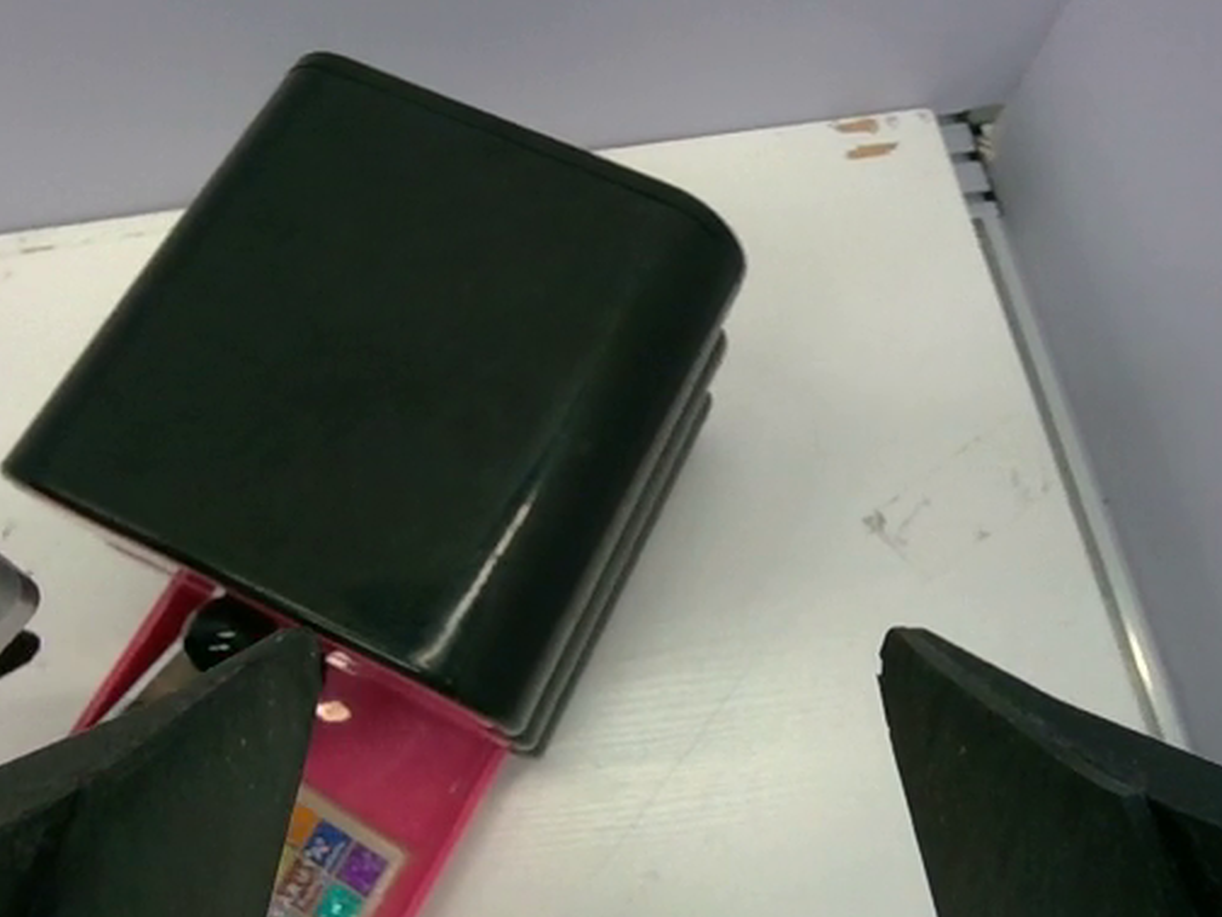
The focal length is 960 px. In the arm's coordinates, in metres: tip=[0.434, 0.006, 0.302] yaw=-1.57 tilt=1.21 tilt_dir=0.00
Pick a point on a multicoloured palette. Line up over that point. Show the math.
Multicoloured palette: at (338, 872)
Spot straight below the gripper: (605, 801)
Offset right in the picture ≈ -0.117 m
Offset up in the picture ≈ -0.030 m
Picture right, in the arm's axes = (cos(yaw), sin(yaw)) = (cos(-1.57), sin(-1.57)) = (0.001, -1.000)
Picture up, in the arm's axes = (-sin(yaw), cos(yaw)) = (1.000, 0.001)
Move = offset right * picture right + offset up * picture up = -0.117 * (0.001, -1.000) + (-0.030) * (1.000, 0.001) = (-0.030, 0.117) m
New position = tip + move = (0.434, 0.006) + (-0.030, 0.117) = (0.404, 0.123) m
Distance to move = sqrt((-0.030)^2 + 0.117^2) = 0.121 m
Lined up before moving (within 0.02 m)? 0.121 >= 0.02, so no
